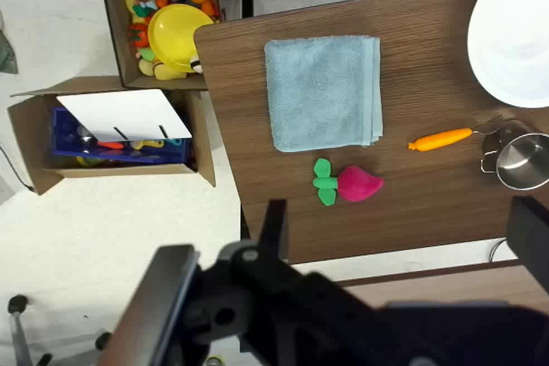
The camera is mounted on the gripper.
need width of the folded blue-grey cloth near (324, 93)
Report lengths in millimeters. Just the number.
170
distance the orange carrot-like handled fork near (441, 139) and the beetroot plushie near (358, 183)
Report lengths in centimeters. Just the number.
14.9
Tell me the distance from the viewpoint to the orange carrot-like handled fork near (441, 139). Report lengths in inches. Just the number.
25.5
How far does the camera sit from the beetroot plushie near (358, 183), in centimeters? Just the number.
65.8
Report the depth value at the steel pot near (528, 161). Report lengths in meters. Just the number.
0.642
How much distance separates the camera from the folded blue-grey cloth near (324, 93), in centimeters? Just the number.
61.2
